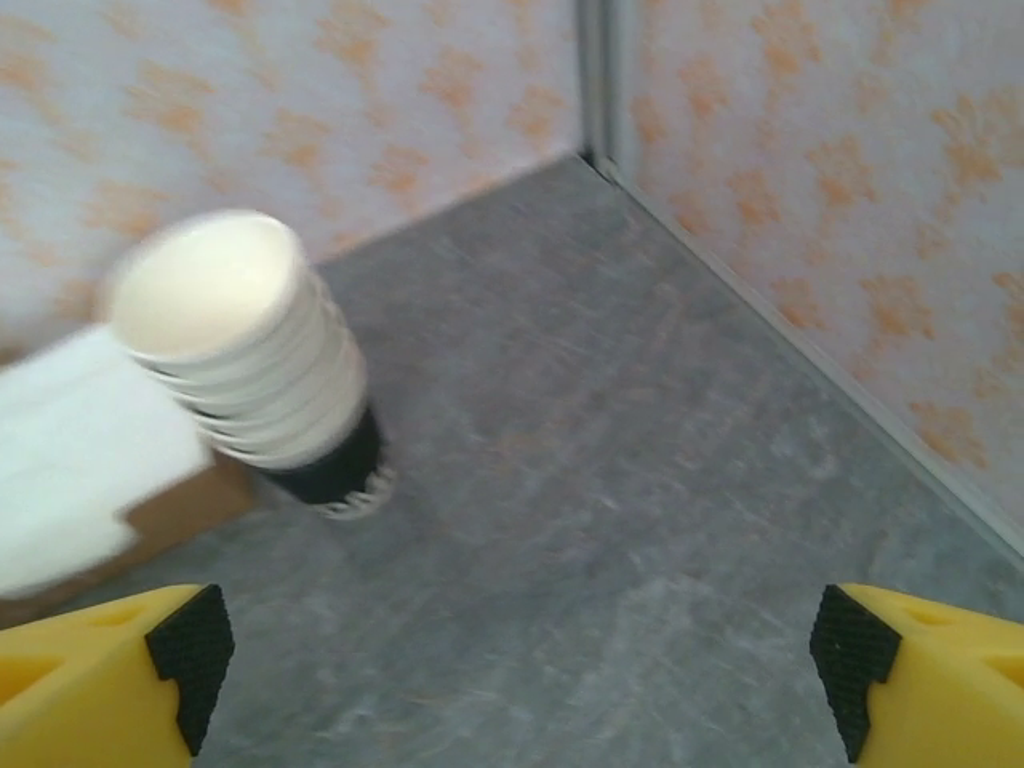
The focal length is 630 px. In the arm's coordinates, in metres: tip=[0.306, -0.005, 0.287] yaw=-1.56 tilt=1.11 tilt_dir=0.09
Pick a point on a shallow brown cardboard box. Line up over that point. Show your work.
Shallow brown cardboard box: pixel (215, 495)
Where the gripper would land: below the image
Error right in the image ~ -0.236 m
Error up in the image ~ 0.153 m
Image right, in the arm's axes = (cos(yaw), sin(yaw)) = (cos(-1.56), sin(-1.56)) = (0.011, -1.000)
Image up, in the arm's axes = (-sin(yaw), cos(yaw)) = (1.000, 0.011)
Move = error right * image right + error up * image up = -0.236 * (0.011, -1.000) + 0.153 * (1.000, 0.011) = (0.150, 0.238) m
Goal = tip + move = (0.306, -0.005) + (0.150, 0.238) = (0.456, 0.233) m
Distance to move = sqrt(0.150**2 + 0.238**2) = 0.281 m
Already lined up (within 0.02 m)? 0.281 >= 0.02, so no
